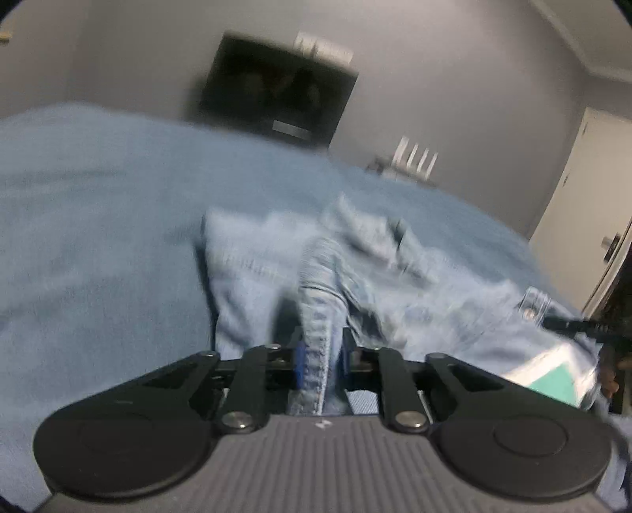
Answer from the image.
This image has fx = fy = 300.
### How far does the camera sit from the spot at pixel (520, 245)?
2.7 feet

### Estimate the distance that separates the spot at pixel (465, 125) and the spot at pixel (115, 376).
7.2 feet

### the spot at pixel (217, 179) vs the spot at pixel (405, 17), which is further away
The spot at pixel (405, 17)

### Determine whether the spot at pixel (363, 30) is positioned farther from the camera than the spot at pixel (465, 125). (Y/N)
N

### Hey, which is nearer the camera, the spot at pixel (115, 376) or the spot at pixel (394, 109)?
The spot at pixel (115, 376)

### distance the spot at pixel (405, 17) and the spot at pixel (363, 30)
1.0 feet

